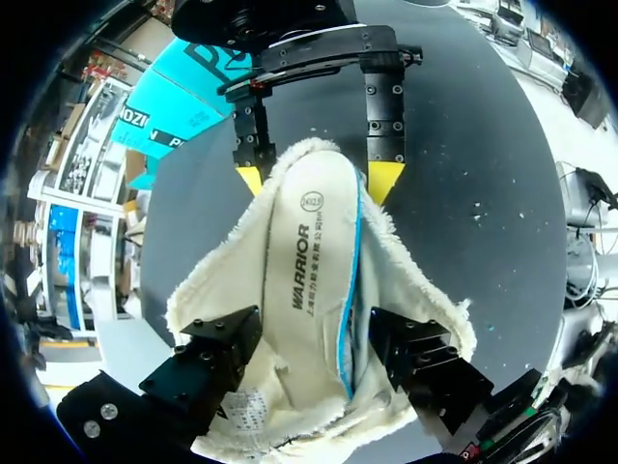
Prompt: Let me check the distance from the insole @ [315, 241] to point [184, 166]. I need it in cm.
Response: 28.0

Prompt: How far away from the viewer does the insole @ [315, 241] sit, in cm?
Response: 10.6

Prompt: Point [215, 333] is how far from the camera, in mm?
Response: 66

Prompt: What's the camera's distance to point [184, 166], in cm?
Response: 26.1

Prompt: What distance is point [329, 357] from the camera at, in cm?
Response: 9.0

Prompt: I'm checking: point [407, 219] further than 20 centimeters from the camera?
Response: Nope.

